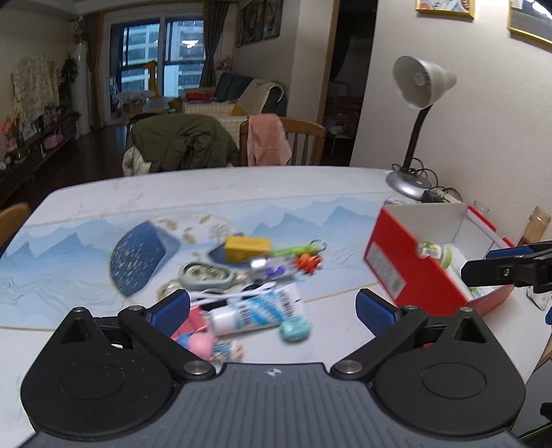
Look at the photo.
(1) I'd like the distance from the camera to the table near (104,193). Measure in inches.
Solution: Its depth is about 21.5 in.
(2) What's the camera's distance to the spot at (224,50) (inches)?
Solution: Estimated at 148.4 in.
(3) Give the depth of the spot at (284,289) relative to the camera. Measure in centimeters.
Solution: That's 33.9 cm.
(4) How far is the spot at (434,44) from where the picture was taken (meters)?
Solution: Somewhere near 0.674 m.
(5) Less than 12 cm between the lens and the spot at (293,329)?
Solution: no
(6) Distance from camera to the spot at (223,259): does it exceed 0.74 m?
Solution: no
